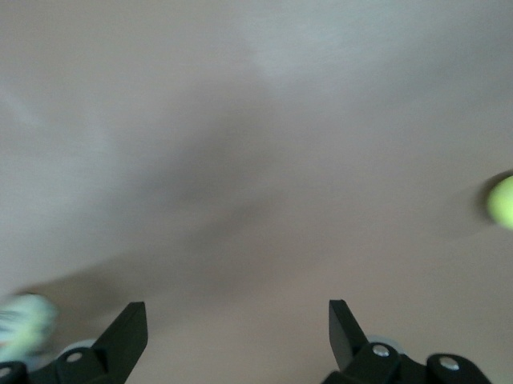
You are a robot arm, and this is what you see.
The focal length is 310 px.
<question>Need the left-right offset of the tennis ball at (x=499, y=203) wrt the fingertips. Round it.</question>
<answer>29 centimeters to the right</answer>
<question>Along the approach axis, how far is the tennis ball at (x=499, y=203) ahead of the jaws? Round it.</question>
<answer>19 centimeters</answer>
